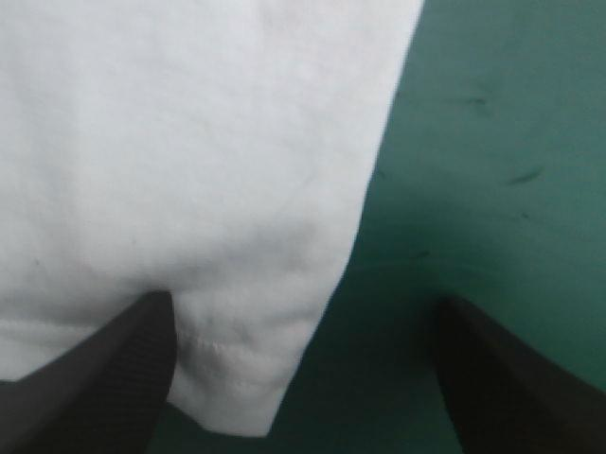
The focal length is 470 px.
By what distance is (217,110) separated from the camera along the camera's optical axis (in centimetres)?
10.5

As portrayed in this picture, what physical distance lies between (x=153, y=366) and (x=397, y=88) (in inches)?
3.29

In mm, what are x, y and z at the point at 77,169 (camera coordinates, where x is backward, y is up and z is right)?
(-108, 8, -51)

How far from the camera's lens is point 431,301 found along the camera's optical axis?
4.67 inches

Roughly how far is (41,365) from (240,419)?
54mm

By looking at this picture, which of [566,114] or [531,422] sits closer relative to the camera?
[531,422]

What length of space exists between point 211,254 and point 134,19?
0.055 m

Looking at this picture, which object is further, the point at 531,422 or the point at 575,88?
the point at 575,88

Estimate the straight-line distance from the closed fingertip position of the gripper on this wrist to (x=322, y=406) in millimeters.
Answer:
23

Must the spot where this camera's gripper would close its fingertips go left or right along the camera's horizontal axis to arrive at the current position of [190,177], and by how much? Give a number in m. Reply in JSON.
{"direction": "left", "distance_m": 0.027}

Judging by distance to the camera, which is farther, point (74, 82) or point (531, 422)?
point (74, 82)

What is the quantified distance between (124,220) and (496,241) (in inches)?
3.51

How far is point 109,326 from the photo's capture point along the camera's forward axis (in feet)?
0.321

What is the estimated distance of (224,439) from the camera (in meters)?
0.130

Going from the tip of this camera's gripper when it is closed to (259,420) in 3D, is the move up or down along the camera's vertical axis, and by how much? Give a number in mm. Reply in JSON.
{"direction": "down", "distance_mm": 25}

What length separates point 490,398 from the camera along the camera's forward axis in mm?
92

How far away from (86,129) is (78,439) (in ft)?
0.208

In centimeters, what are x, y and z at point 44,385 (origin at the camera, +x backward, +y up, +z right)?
(-7.7, -2.9, -4.2)

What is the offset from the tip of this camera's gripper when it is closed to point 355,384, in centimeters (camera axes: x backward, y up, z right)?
(-0.2, -1.5, 1.3)

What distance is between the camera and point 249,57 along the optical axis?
0.102 meters

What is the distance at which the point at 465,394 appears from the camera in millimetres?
104

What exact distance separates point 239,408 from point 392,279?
53 millimetres

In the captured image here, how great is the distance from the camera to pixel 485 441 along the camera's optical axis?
9.5 centimetres

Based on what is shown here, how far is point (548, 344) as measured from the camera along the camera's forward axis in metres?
0.120

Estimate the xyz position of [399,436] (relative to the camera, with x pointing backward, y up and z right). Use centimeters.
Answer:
(-12.7, -6.3, 2.6)
